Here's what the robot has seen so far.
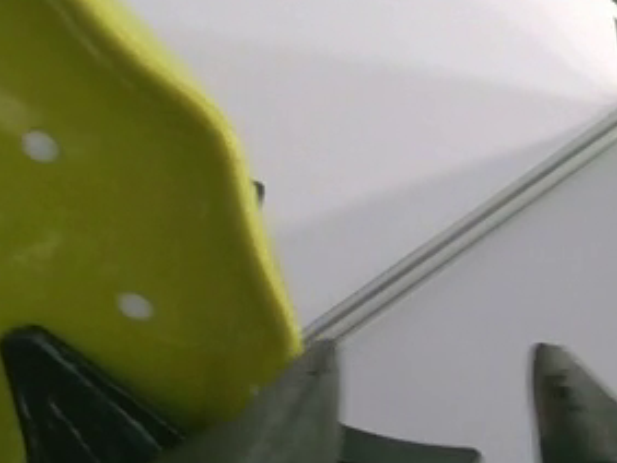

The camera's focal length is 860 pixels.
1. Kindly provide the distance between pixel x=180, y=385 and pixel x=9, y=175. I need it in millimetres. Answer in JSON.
{"result_mm": 63}
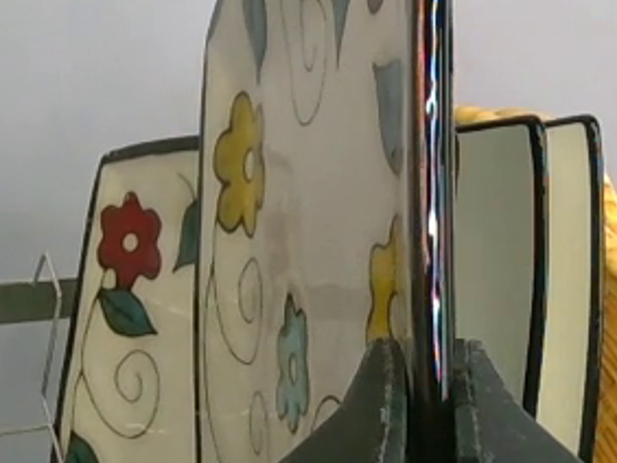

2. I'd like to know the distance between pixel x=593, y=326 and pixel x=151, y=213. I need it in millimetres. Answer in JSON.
{"result_mm": 184}
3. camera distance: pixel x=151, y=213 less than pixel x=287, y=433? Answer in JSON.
{"result": false}
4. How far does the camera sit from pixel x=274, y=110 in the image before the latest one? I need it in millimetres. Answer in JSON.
{"result_mm": 756}
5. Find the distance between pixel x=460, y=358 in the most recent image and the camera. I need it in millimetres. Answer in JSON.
{"result_mm": 124}
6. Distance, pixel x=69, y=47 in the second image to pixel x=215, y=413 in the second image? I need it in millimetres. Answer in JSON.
{"result_mm": 279}
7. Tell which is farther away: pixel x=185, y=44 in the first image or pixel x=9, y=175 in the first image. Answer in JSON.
{"result": "pixel x=185, y=44 in the first image"}
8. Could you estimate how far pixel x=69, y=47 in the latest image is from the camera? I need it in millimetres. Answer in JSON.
{"result_mm": 492}
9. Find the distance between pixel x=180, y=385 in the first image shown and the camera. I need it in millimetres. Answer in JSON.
{"result_mm": 218}
